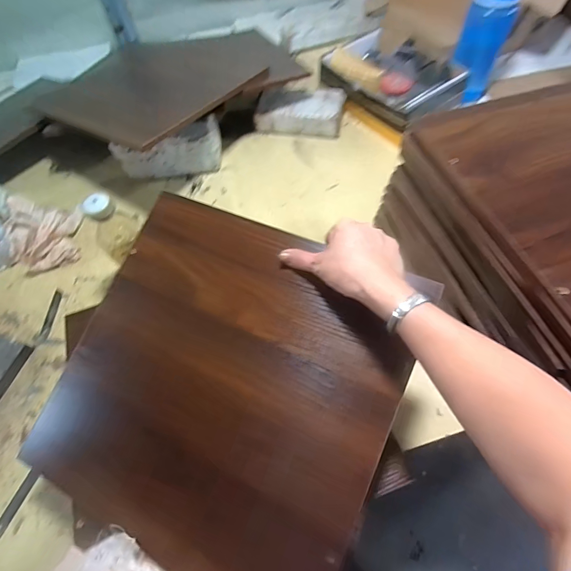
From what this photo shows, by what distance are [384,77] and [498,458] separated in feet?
2.65

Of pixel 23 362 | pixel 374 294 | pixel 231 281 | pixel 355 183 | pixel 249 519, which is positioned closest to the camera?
pixel 374 294

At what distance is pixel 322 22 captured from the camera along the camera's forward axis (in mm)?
1046

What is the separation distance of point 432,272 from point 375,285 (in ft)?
0.78

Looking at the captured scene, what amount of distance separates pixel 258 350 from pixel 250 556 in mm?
197

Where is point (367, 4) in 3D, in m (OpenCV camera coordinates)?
(0.260, -0.894, 1.124)

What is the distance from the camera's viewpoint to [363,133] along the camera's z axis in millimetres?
868

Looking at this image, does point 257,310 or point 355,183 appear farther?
point 355,183

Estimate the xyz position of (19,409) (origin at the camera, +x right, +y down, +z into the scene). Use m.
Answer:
(-0.432, 0.201, 0.574)

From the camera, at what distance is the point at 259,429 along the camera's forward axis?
38.0cm

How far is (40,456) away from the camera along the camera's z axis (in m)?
0.42

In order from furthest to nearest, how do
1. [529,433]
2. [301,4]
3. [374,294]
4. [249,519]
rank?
[301,4]
[249,519]
[374,294]
[529,433]

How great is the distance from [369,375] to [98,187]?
686 mm

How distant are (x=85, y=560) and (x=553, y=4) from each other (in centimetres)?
141.8

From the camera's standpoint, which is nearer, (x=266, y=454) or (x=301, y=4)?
(x=266, y=454)

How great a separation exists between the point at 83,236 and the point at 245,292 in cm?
48.9

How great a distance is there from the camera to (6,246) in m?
0.69

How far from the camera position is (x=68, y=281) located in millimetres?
682

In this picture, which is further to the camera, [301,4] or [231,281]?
[301,4]

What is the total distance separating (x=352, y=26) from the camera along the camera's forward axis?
1.08m

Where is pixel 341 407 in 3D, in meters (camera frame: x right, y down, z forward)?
(0.057, 0.124, 0.359)

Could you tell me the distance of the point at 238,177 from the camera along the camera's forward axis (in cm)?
80.8

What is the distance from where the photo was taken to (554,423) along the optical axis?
0.724 ft
